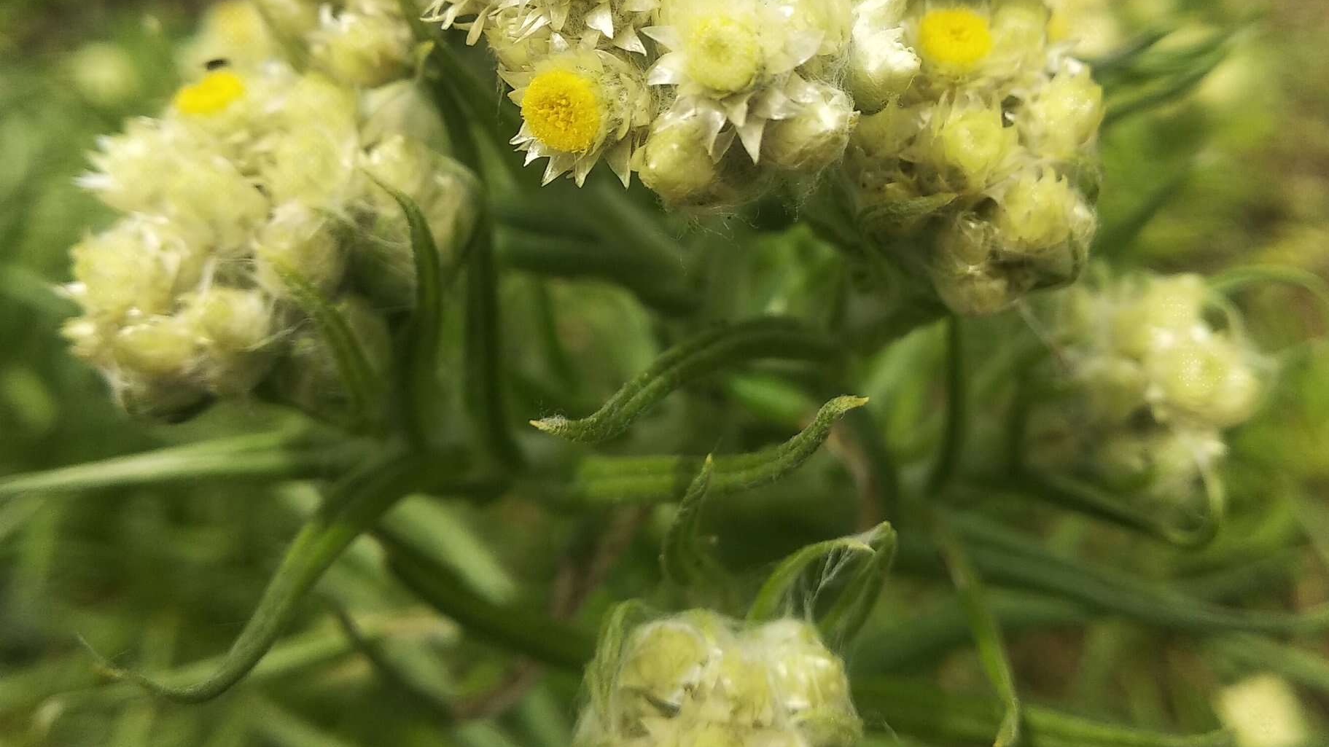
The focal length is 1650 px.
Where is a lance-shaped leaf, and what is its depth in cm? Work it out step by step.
Pixel: (311, 563)
Opposite edges: (176, 701), (418, 456)
Apparent span = √((418 − 176)² + (701 − 456)²) = 344 px
Physical span ≈ 1.9 cm
Distance from the camera = focal length × physical span ÷ apparent span = 1650 × 1.9 ÷ 344 = 9.1 cm
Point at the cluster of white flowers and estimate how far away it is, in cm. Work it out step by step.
Pixel: (254, 227)
Opposite edges: (81, 355), (421, 101)
Apparent span = √((421 − 81)² + (355 − 101)²) = 424 px
Physical span ≈ 2.3 cm
Distance from the camera = focal length × physical span ÷ apparent span = 1650 × 2.3 ÷ 424 = 9.0 cm
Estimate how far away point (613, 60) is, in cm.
7.9
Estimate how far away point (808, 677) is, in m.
0.08
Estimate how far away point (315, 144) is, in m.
0.09
